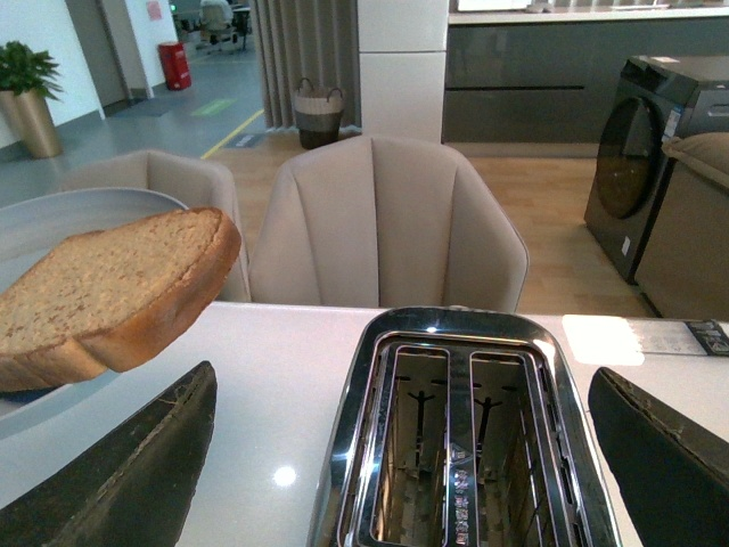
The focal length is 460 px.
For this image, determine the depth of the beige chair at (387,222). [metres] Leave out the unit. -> 0.881
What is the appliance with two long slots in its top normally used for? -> Toasting slices of bread.
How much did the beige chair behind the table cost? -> The photo doesn't show what the chair cost, so I can't tell.
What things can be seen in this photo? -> A slice of bread, a plate, a toaster, a white table, beige chairs, a basket, a potted plant, a front-loading washer or dryer, and two dark gripper fingers are in view.
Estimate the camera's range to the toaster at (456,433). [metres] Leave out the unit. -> 0.267
